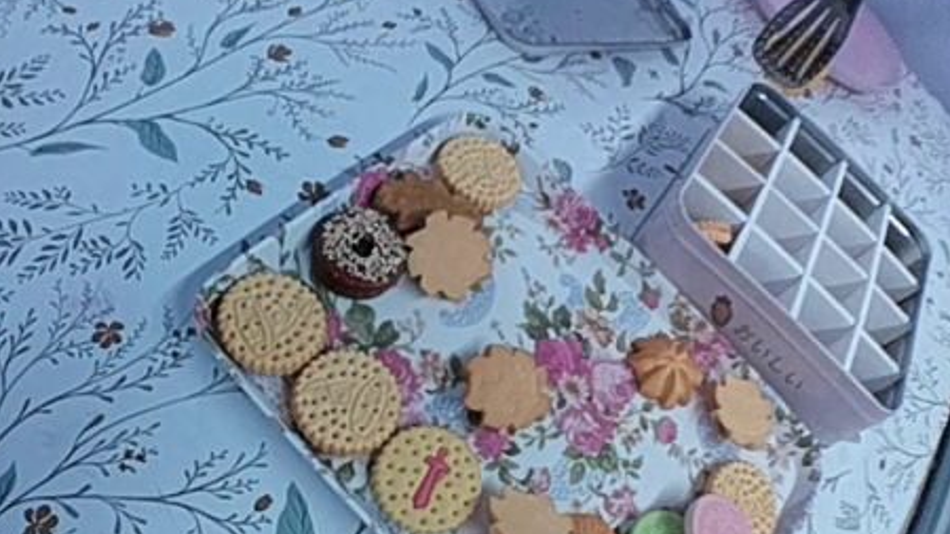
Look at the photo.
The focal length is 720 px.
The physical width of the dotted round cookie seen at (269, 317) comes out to 4.9cm.
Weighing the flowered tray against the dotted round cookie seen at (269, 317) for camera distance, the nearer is the dotted round cookie.
